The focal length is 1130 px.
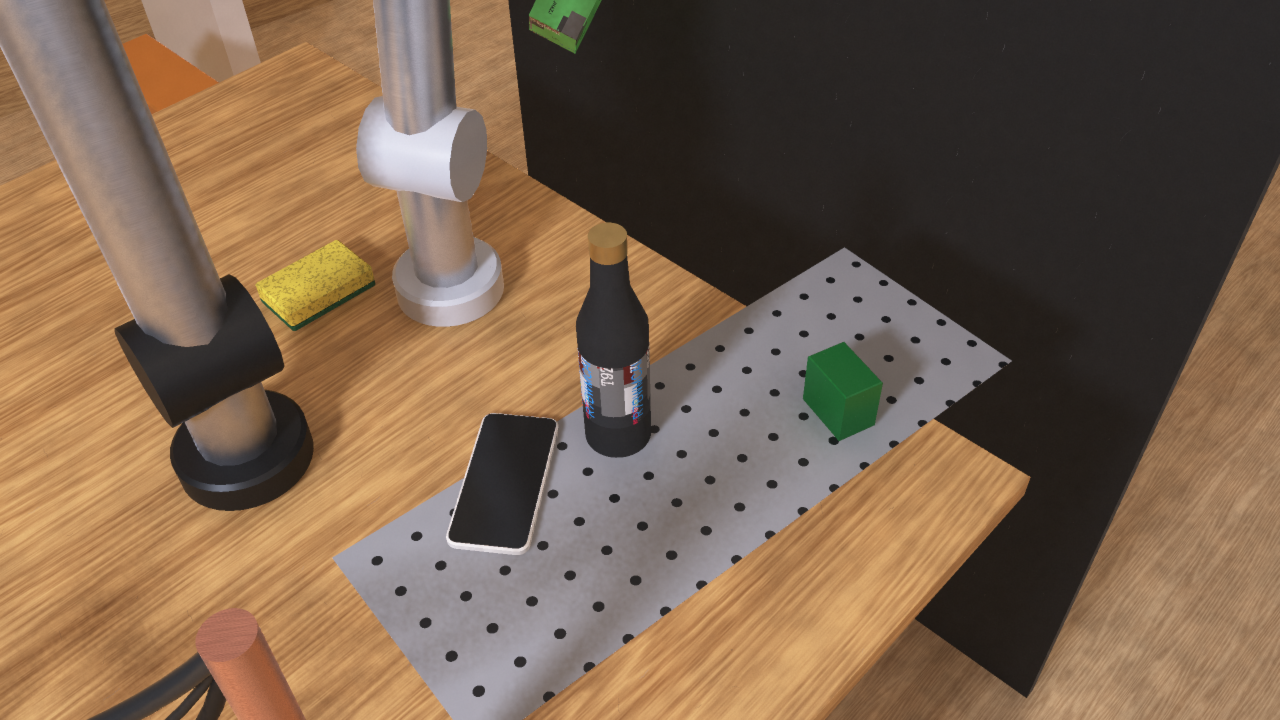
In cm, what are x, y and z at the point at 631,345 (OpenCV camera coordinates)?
(-0.7, -1.2, 91.2)

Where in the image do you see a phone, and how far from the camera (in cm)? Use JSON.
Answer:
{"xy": [503, 484], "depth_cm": 97.9}

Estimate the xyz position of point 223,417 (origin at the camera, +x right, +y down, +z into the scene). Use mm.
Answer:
(-340, 47, 925)

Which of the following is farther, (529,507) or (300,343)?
(300,343)

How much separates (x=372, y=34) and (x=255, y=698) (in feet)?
9.860

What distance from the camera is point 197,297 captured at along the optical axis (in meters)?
0.852

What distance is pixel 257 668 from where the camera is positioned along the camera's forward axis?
522 millimetres

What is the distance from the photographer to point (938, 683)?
1.821m

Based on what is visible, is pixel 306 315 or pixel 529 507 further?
pixel 306 315

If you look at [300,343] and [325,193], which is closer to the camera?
[300,343]

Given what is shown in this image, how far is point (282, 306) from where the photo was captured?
1117 millimetres

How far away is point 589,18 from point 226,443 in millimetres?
701

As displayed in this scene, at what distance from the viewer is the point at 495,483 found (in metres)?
0.980

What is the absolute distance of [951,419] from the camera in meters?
1.566

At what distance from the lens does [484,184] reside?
129.0 cm

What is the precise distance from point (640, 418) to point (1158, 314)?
0.627 m

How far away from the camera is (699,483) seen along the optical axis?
0.986 metres

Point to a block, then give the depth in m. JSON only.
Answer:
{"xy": [842, 390], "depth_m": 0.979}

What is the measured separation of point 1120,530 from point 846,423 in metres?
1.246
